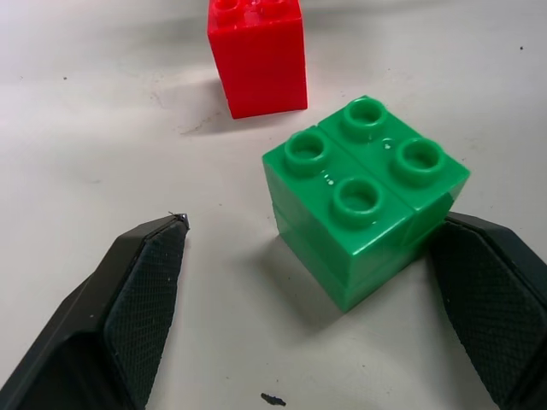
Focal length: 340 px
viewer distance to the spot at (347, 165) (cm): 7.9
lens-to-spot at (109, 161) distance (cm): 13.2
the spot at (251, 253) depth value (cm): 10.4
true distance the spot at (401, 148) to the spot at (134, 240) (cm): 6.2
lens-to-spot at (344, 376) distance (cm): 8.3
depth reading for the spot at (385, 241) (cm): 7.1
